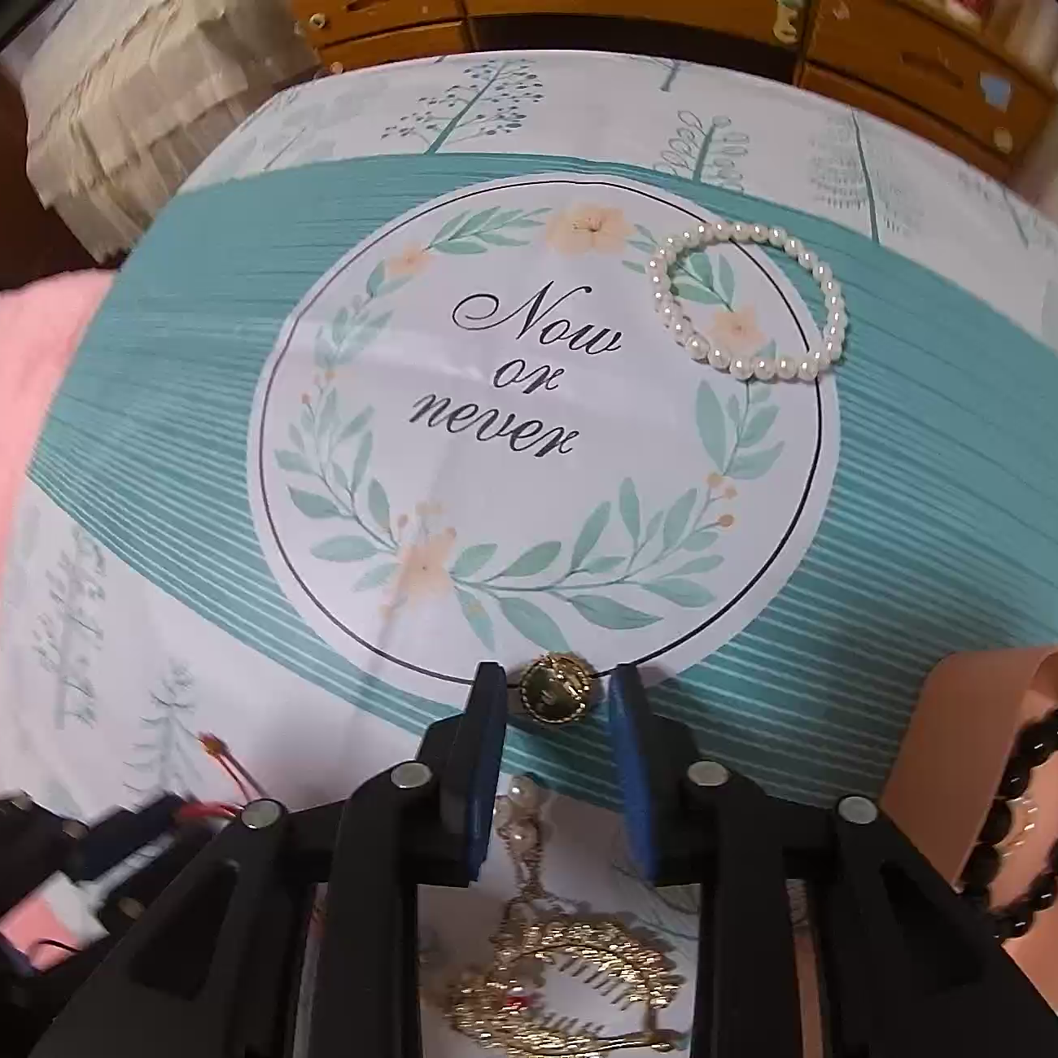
Tell me how far into the scene the round gold ornament sits, measured from the camera.
[A] 3 cm
[B] 13 cm
[C] 2 cm
[D] 7 cm
Answer:
B
Tell me how far into the scene the peach tray sits, measured from the camera.
[A] 5 cm
[B] 9 cm
Answer:
B
would the round gold ornament be more than 3 cm across
[A] No
[B] Yes
Answer:
A
